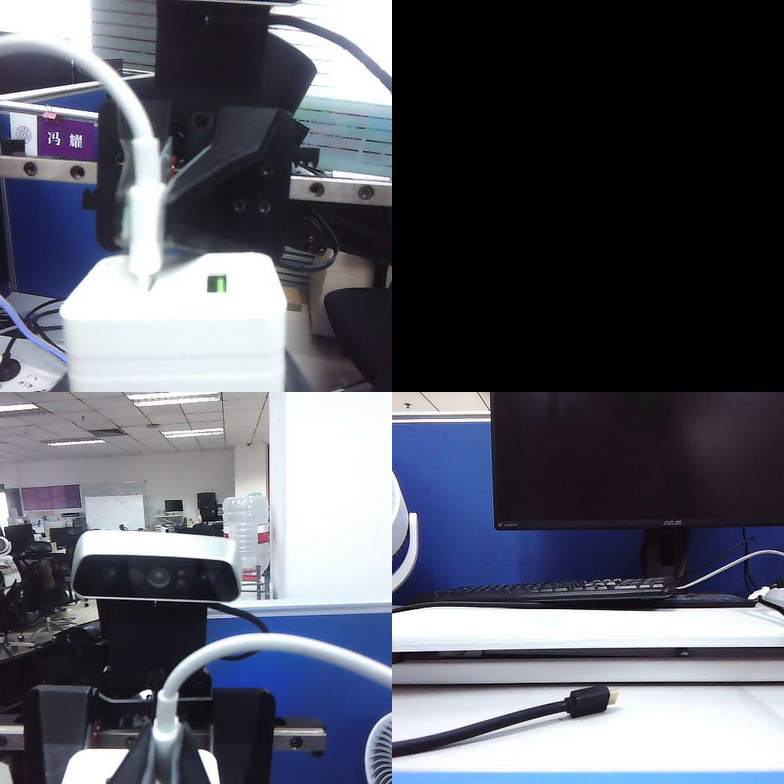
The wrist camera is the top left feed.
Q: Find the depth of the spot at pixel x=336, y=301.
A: 162.1 centimetres.
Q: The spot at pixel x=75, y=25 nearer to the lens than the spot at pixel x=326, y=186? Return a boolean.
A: False
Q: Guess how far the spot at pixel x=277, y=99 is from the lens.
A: 22.6 centimetres.
